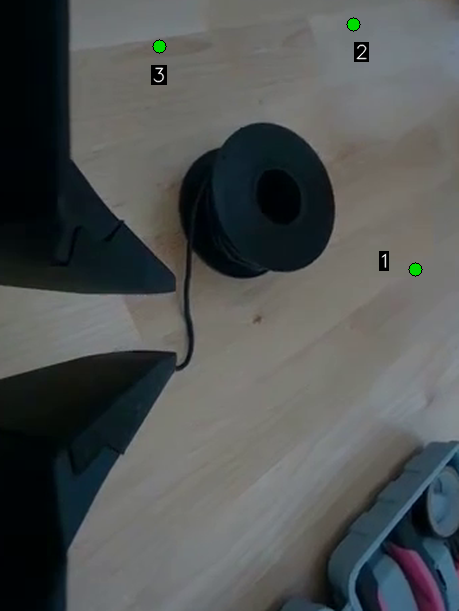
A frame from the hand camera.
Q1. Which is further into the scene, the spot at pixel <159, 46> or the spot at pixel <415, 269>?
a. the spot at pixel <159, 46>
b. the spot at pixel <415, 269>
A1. b

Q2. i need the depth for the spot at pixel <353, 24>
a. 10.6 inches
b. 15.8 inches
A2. a

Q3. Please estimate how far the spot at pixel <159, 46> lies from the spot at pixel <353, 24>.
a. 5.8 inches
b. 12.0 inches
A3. a

